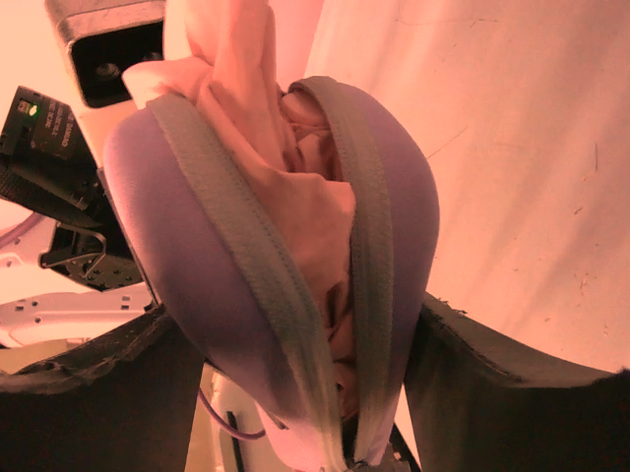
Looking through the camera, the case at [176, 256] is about nine centimetres away.
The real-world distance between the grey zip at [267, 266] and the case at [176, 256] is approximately two centimetres.
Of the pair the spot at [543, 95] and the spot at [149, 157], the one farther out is the spot at [543, 95].
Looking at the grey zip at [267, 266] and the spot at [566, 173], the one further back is the spot at [566, 173].
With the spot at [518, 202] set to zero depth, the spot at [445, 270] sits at six centimetres.
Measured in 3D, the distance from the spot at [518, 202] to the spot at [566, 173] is three centimetres.
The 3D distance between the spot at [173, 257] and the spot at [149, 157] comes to two centimetres.
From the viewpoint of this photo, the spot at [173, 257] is nine centimetres away.
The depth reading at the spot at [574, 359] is twenty-two centimetres.
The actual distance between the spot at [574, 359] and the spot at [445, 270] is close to eleven centimetres.
